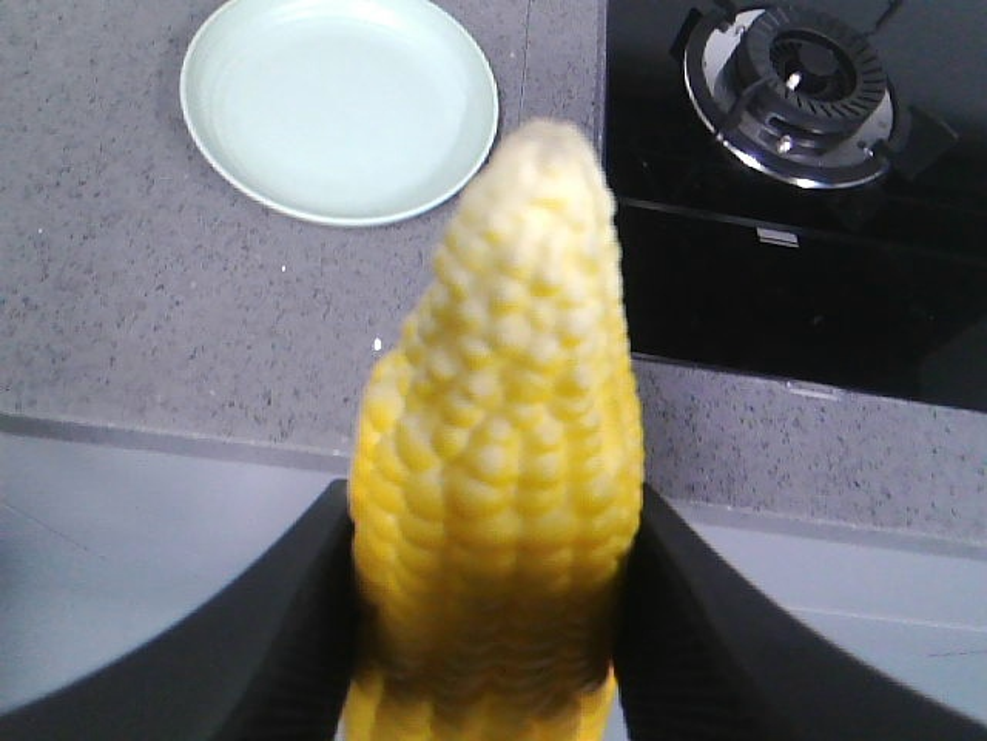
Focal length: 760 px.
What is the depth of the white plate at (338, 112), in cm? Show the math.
Physical size ≈ 19.2 cm
Opposite edges: (184, 112), (497, 112)
Apparent size = 497 - 184 = 313 px
Distance from the camera = focal length * physical size / apparent size = 760 * 19.2 / 313 = 46.6 cm
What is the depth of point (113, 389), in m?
0.405
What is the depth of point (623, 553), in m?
0.100
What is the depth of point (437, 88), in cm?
52.3
